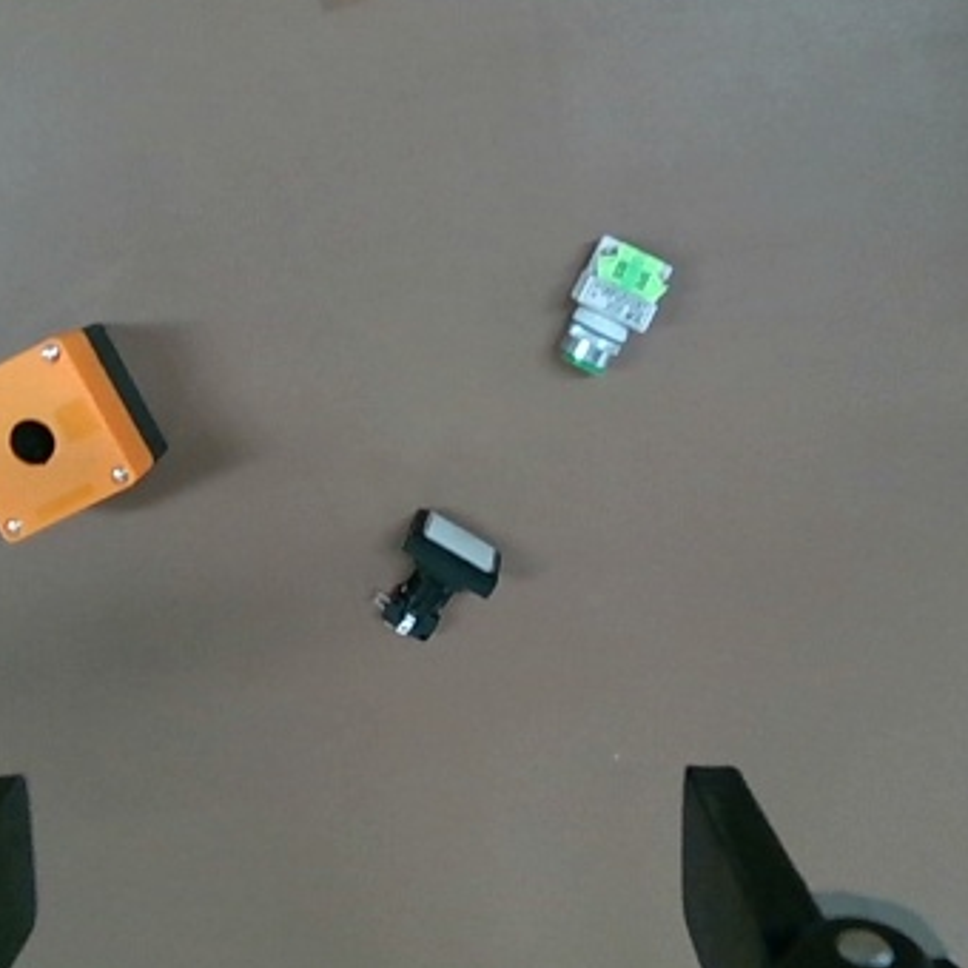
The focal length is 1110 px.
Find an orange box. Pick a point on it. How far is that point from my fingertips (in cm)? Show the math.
Where the fingertips would meet: at (364, 796), depth ≈ 16.4 cm
Orange box: at (55, 431), depth ≈ 50.6 cm
Forward = object depth - fingertip depth = 50.6 - 16.4 = 34.2 cm
Right of the fingertips ≈ -16.3 cm
Down from the fingertips ≈ -3.8 cm
Straight-line distance = sqrt(forward^2 + right^2 + down^2) = sqrt(34.2^2 + (-16.3)^2 + (-3.8)^2) = 38.1 cm
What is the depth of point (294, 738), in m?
0.60
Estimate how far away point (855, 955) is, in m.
0.10
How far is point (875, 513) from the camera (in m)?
0.58
